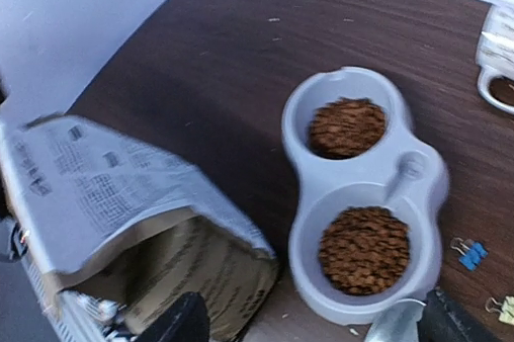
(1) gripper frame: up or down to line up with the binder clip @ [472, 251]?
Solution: down
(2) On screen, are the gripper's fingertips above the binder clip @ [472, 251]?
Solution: no
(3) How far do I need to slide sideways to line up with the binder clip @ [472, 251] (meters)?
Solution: 0.167 m to the right
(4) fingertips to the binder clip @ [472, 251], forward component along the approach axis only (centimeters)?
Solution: 17.1 cm
